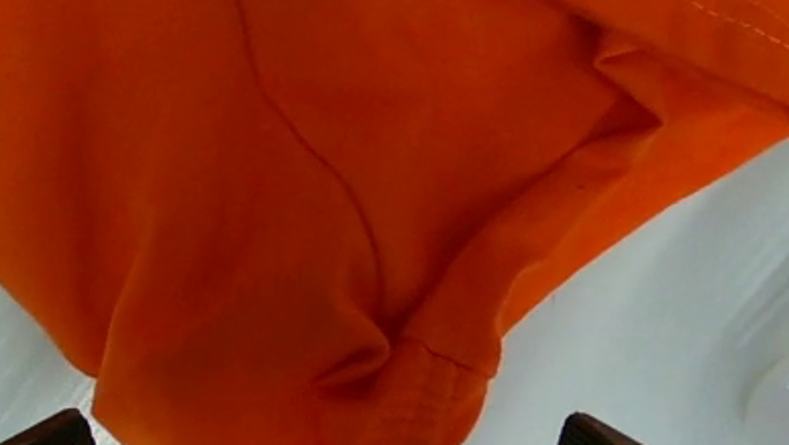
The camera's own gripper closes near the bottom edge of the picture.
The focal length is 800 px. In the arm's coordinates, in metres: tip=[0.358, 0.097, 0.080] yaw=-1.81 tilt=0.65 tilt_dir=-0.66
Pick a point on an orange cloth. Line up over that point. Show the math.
Orange cloth: at (280, 117)
Going straight down, the gripper lands at: (282, 378)
Offset right in the picture ≈ 0.004 m
Offset up in the picture ≈ 0.056 m
Picture right, in the arm's axes = (cos(yaw), sin(yaw)) = (cos(-1.81), sin(-1.81)) = (-0.237, -0.972)
Picture up, in the arm's axes = (-sin(yaw), cos(yaw)) = (0.972, -0.237)
Move = offset right × picture right + offset up × picture up = 0.004 × (-0.237, -0.972) + 0.056 × (0.972, -0.237) = (0.053, -0.017) m
Target = tip + move = (0.358, 0.097) + (0.053, -0.017) = (0.411, 0.080) m
Distance to move = √(0.053² + (-0.017)²) = 0.056 m
Lined up already (within 0.02 m)? 0.056 ≥ 0.02, so no
